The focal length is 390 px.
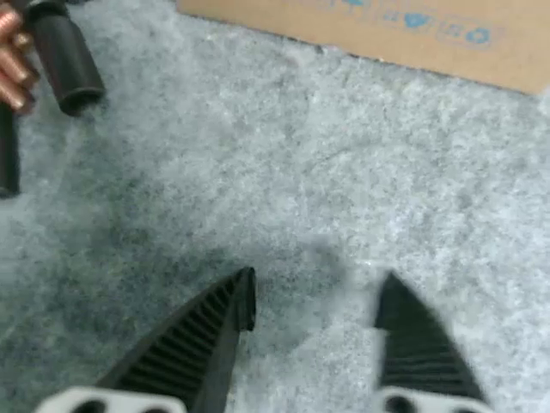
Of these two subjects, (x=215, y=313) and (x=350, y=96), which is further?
(x=350, y=96)

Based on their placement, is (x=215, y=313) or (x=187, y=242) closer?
(x=215, y=313)

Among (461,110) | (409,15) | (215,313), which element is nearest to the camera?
(215,313)

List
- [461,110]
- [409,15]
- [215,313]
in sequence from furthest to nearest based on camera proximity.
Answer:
[461,110], [409,15], [215,313]

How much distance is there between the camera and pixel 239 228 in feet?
0.451

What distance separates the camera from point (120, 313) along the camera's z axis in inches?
5.14

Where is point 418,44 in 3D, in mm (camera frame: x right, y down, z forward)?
(47, -58, 139)

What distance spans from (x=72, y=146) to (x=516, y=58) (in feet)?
0.535

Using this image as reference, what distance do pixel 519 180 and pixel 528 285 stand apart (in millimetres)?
38

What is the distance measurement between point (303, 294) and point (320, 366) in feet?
0.078

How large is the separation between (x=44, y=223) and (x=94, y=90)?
5.0cm

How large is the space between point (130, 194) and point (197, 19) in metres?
0.074

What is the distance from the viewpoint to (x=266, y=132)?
0.145 m

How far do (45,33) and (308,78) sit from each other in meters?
0.099

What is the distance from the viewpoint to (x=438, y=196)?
141 mm

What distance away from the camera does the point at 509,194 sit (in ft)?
0.462

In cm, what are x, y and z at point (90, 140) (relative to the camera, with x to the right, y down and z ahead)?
(-7.2, -2.4, 14.3)

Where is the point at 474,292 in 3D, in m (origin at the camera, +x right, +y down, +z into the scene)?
(0.065, 0.030, 0.134)

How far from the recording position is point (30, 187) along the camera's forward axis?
139mm

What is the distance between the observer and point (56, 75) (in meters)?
0.137

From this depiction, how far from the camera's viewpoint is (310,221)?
0.138 meters

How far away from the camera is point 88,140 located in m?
0.143

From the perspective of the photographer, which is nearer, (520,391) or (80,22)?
(520,391)
